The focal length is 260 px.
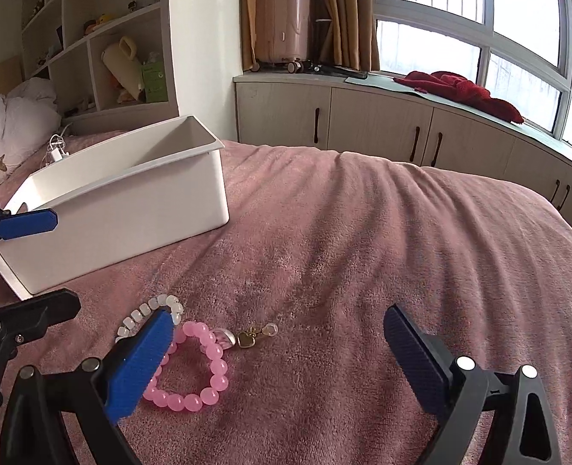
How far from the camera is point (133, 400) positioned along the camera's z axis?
0.211 feet

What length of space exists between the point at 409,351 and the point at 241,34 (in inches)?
42.70

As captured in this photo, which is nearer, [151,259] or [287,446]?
[287,446]

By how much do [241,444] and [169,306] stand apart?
13.1cm

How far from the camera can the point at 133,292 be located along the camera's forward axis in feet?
0.707

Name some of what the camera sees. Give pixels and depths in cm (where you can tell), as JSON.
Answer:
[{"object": "pink bracelet", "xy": [195, 370]}, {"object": "bed", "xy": [365, 248], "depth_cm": 24.4}, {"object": "white bracelet", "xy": [145, 309]}, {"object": "bin", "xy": [118, 205], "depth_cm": 21.2}, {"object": "crumpled white quilt", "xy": [3, 120]}]

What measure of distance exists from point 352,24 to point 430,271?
1.173 metres

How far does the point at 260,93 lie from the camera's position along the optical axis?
2.799 ft

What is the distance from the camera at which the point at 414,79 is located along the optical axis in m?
0.959

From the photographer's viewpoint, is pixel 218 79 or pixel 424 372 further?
pixel 218 79

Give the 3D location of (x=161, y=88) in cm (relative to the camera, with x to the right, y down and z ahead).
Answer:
(-33.9, -39.3, 58.1)

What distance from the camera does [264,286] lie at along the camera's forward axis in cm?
22.2

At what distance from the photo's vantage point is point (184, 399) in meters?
0.136

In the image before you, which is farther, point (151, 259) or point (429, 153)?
point (429, 153)

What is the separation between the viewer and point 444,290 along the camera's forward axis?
193 mm

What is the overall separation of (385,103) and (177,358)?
2.895ft

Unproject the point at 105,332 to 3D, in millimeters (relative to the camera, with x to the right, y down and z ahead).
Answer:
(-157, 87, 177)

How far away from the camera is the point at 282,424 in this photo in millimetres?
128
